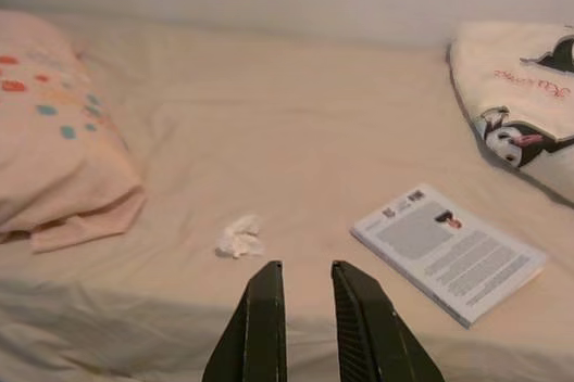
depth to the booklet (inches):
21.8
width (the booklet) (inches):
7.6
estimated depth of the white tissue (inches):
22.7
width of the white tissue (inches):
2.0
